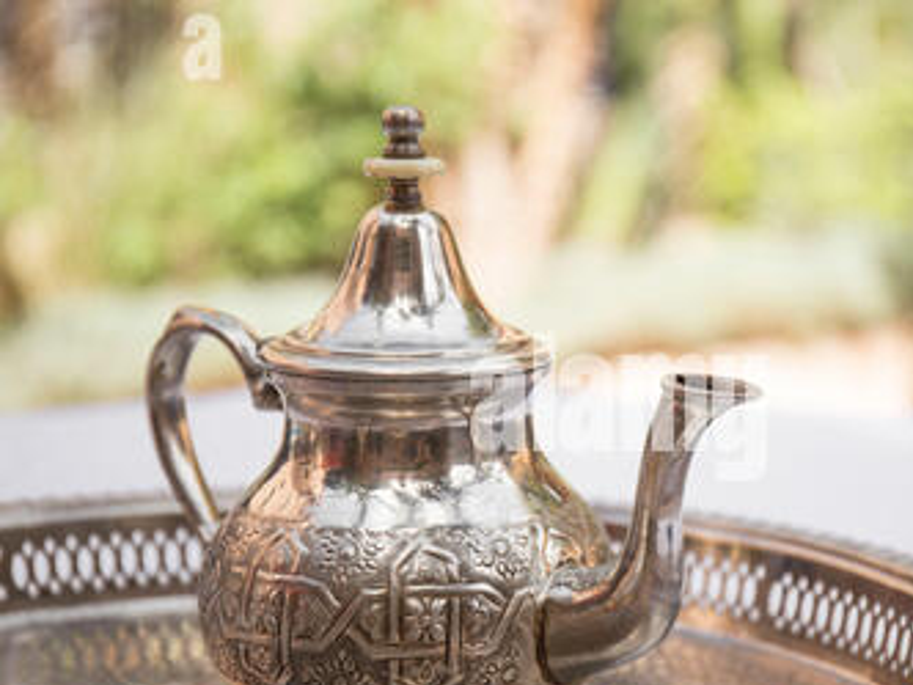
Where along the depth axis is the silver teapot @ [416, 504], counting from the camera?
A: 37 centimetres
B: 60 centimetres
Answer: B
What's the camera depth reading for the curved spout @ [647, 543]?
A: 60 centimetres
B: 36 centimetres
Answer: A
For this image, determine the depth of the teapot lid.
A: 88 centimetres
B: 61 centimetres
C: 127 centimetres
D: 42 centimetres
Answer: B
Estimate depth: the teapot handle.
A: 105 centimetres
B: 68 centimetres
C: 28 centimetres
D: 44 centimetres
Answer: B
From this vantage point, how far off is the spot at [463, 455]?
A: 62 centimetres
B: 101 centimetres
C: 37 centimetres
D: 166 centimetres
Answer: A
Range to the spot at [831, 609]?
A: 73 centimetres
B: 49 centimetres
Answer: A
